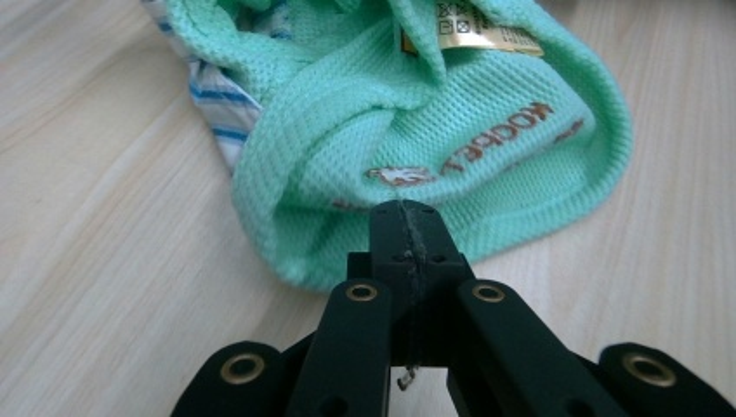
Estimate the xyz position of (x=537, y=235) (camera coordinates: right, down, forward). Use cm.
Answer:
(6.3, 1.0, 14.0)

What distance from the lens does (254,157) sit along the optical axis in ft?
0.36

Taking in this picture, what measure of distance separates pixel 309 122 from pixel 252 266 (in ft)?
0.16

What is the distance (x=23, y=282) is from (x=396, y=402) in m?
0.11

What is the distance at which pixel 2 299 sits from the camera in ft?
0.35

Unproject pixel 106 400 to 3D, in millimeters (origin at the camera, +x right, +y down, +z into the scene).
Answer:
(-71, 52, 101)

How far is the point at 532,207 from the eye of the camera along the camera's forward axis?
5.62 inches

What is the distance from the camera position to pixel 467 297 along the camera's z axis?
68mm

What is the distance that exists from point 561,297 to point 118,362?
14.3 cm

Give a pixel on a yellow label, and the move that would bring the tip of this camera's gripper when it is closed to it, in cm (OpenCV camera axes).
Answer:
(473, 32), offset (2.7, -6.8, 1.6)

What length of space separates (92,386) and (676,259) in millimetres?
205

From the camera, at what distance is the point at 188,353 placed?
0.11 metres

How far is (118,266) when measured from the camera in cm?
11.5

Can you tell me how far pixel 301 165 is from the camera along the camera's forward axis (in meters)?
0.11

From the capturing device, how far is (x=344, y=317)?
6.3 cm

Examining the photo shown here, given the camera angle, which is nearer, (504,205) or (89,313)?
(89,313)

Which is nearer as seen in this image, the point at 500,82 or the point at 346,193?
the point at 346,193
